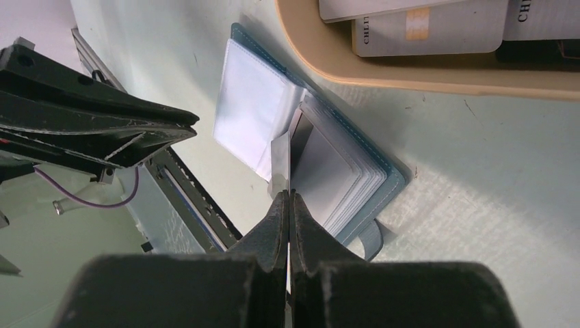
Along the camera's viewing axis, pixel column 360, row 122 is 6 inches out.
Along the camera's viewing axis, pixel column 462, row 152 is 5 inches out.
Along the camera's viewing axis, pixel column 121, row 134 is 9 inches out.
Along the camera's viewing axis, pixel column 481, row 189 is 5 inches out.
